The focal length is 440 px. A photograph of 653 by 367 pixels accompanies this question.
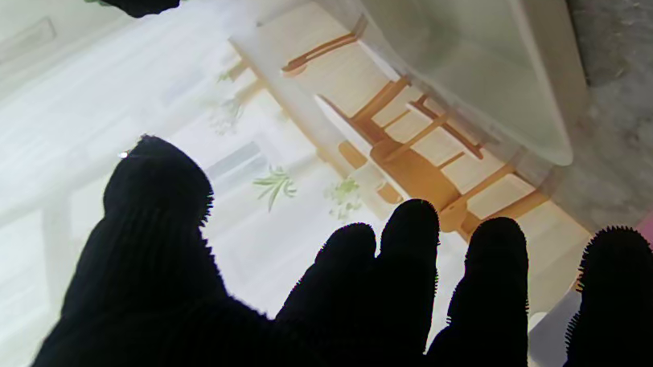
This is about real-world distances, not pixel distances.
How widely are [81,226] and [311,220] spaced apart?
1.191 ft

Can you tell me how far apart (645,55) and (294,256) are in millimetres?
435

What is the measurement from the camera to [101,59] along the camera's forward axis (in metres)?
0.878

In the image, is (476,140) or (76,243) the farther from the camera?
(76,243)

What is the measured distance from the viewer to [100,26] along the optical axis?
927 millimetres

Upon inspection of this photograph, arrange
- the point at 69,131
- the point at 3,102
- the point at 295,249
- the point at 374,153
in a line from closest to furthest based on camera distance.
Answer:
the point at 295,249 → the point at 374,153 → the point at 69,131 → the point at 3,102

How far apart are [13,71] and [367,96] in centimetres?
73.6

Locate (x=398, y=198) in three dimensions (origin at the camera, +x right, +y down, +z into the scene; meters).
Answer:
(0.093, 0.019, 0.558)

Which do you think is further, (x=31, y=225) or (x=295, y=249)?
(x=31, y=225)

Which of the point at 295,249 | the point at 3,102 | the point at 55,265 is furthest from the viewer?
the point at 3,102

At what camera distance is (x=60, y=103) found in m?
0.850

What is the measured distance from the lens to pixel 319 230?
1.854ft

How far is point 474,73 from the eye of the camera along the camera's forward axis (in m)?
0.336

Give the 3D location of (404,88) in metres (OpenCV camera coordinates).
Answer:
(0.122, -0.148, 0.666)

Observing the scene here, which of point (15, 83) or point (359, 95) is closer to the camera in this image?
point (359, 95)

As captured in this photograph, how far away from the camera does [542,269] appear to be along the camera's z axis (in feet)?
1.524

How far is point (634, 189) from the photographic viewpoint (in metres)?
0.303

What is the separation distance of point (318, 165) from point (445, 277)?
242mm

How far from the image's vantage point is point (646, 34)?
182mm

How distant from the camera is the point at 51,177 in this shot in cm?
76.8

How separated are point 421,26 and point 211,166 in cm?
41.8

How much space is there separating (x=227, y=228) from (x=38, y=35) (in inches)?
27.27

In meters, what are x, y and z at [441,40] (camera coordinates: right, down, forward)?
(0.101, -0.126, 0.372)
